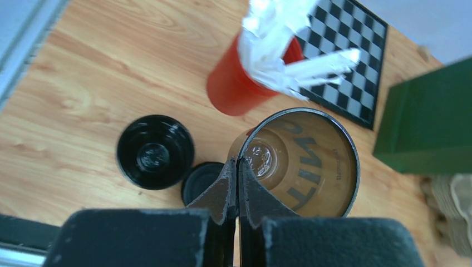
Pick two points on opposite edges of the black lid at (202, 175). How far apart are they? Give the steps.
Real size ≈ 7.0 cm
Opposite edges: (181, 196), (216, 162)
Size in the image = sqrt((216 - 181)^2 + (196 - 162)^2) = 49 px
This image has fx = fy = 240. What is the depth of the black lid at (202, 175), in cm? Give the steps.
Distance from the camera = focal length * real size / size in the image = 240 * 7.0 / 49 = 34.3 cm
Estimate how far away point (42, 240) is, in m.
0.335
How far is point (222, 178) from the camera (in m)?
0.107
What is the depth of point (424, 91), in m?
0.532
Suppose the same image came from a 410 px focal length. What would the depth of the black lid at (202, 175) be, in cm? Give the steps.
Distance from the camera = focal length * real size / size in the image = 410 * 7.0 / 49 = 58.6 cm
